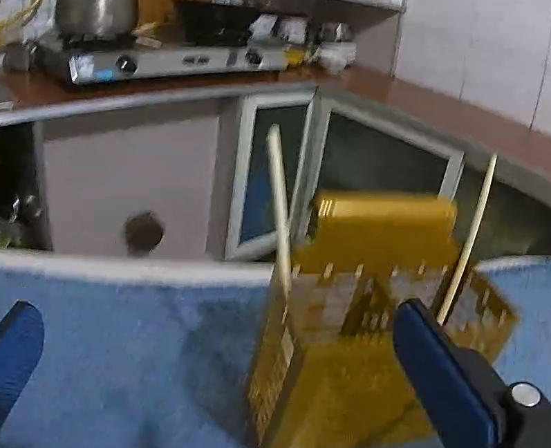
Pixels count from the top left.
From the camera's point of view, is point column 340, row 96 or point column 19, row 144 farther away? point column 340, row 96
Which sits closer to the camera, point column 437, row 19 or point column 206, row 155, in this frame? point column 206, row 155
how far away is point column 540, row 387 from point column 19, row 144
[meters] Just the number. 1.08
